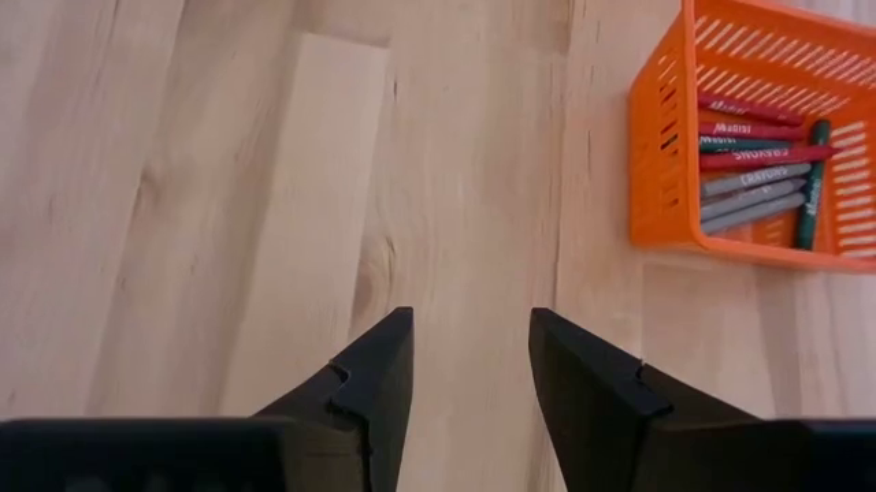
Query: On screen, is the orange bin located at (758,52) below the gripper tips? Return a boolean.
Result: False
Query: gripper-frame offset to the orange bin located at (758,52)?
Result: 14.5 cm to the right; 7.0 cm up; 13.7 cm forward
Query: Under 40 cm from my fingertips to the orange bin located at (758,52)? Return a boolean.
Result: True
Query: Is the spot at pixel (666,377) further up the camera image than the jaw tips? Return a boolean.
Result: False
